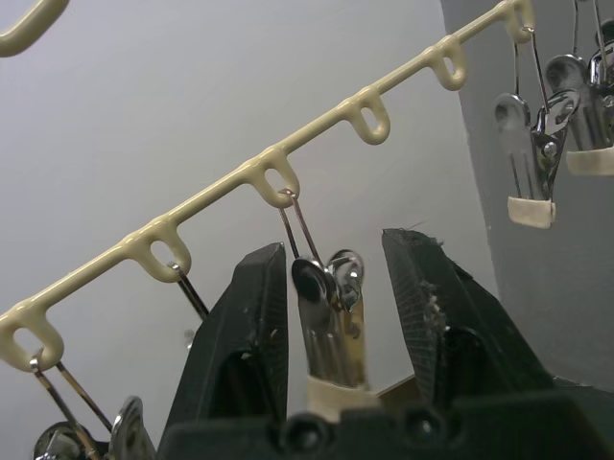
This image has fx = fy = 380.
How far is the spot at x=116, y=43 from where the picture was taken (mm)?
552 mm from the camera.
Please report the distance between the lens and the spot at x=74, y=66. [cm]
54.6 cm or so.
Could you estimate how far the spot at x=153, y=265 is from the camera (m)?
It's about 0.141 m away.
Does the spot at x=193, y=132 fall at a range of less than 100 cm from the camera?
yes
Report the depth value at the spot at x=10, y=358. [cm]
About 12.9 cm.
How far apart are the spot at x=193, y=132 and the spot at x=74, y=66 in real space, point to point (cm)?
Somewhere around 18.9 cm.
